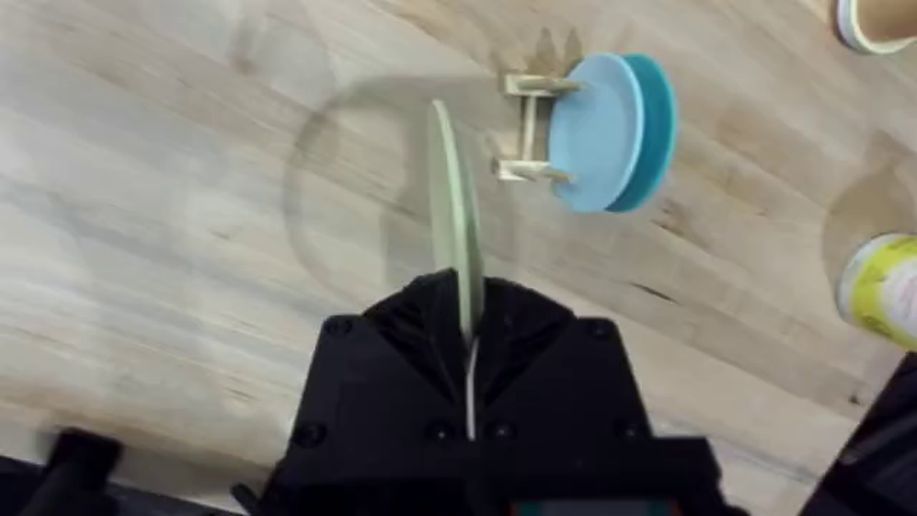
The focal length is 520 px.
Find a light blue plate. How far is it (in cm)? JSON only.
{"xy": [596, 119], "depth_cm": 37.8}
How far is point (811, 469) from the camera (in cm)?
61.6
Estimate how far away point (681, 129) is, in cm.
46.7
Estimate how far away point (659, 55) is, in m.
0.445
